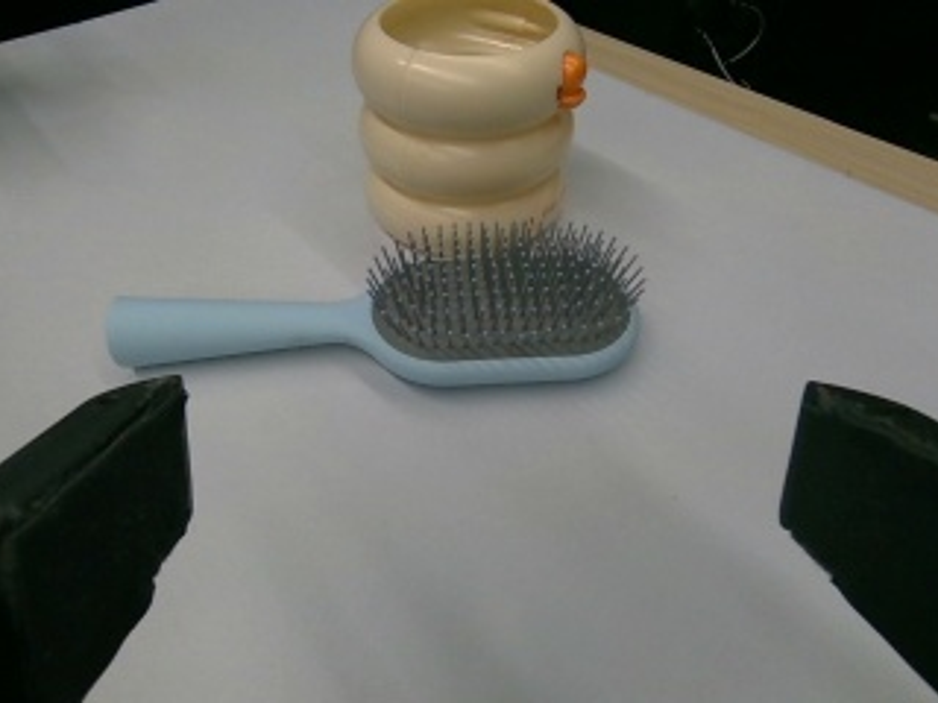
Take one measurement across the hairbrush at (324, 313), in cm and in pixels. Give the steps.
Actual size ≈ 22.1 cm
Opposite edges: (106, 325), (636, 298)
Apparent size = √((636 − 106)² + (325 − 298)²) = 531 px
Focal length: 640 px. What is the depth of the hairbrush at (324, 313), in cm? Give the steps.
Distance from the camera = focal length × actual size / apparent size = 640 × 22.1 / 531 = 26.6 cm
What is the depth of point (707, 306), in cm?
29.1
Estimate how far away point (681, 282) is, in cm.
30.2
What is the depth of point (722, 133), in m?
0.39
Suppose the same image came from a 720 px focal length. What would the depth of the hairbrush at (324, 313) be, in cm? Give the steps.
Distance from the camera = focal length × actual size / apparent size = 720 × 22.1 / 531 = 30.0 cm
